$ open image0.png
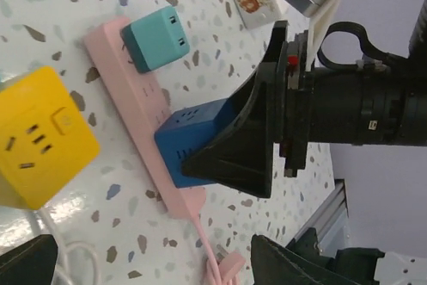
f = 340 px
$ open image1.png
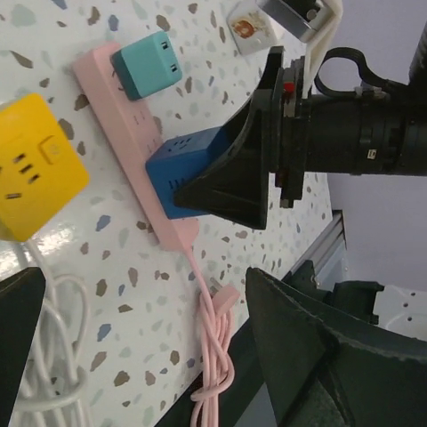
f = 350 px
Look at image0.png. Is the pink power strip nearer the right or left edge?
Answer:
Left
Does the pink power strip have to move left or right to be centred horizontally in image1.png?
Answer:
Right
